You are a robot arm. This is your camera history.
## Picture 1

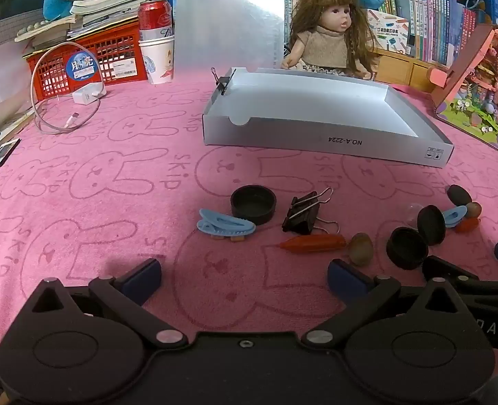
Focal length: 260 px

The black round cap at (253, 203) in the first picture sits 19.3 centimeters from the camera.
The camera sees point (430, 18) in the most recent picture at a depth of 39.5 centimeters.
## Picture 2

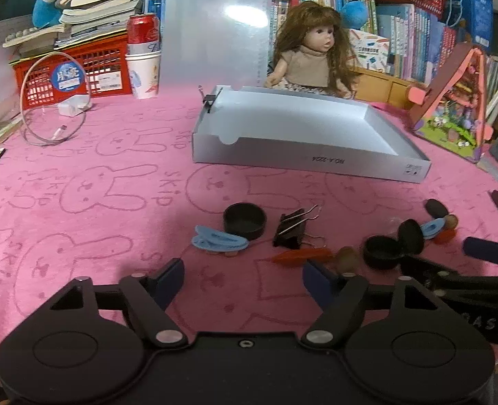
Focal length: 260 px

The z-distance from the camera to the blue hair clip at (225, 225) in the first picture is 17.2 centimeters.
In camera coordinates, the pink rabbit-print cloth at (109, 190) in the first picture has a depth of 21.3 centimeters.
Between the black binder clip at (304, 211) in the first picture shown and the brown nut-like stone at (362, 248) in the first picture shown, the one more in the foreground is the brown nut-like stone.
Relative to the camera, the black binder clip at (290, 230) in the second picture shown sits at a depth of 19.2 centimeters.
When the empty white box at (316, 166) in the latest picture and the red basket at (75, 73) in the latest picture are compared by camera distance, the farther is the red basket.
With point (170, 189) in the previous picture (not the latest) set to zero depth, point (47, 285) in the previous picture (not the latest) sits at -14.4 centimeters.
